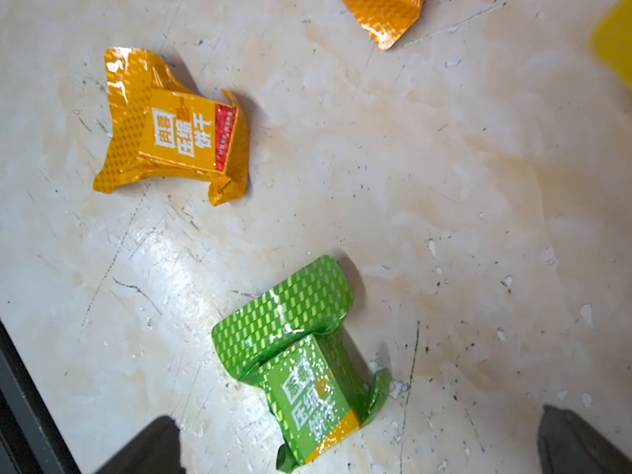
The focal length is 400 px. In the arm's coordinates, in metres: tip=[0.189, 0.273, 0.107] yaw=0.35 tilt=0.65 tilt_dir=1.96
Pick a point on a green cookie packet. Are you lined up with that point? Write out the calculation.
Green cookie packet: at (280, 349)
Where the gripper would land if it went straight down: (372, 364)
Error right in the picture ≈ -0.041 m
Error up in the picture ≈ 0.007 m
Picture right, in the arm's axes = (cos(yaw), sin(yaw)) = (cos(0.35), sin(0.35)) = (0.939, 0.343)
Picture up, in the arm's axes = (-sin(yaw), cos(yaw)) = (-0.343, 0.939)
Move = error right × picture right + error up × picture up = -0.041 × (0.939, 0.343) + 0.007 × (-0.343, 0.939) = (-0.041, -0.007) m
Goal = tip + move = (0.189, 0.273) + (-0.041, -0.007) = (0.148, 0.266) m
Distance to move = √((-0.041)² + (-0.007)²) = 0.042 m
Lined up (within 0.02 m)? 0.042 ≥ 0.02, so no
